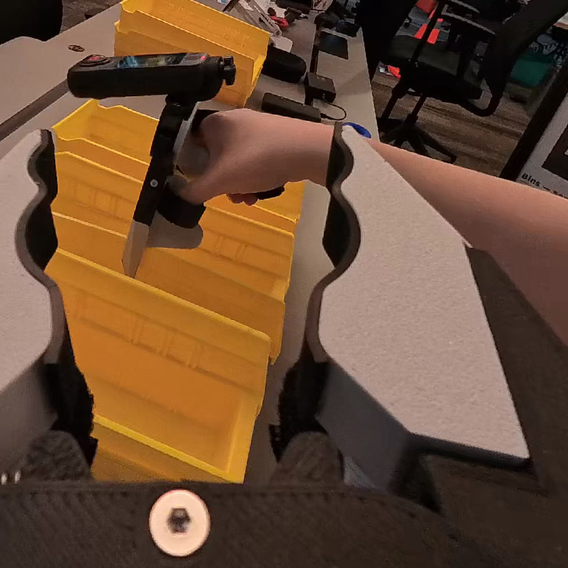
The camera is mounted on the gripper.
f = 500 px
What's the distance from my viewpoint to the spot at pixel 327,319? 0.082 m
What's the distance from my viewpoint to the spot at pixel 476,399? 0.075 m
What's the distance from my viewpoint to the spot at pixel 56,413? 0.080 m
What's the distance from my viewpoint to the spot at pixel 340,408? 0.077 m
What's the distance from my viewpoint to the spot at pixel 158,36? 0.860 m
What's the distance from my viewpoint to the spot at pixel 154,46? 0.874 m
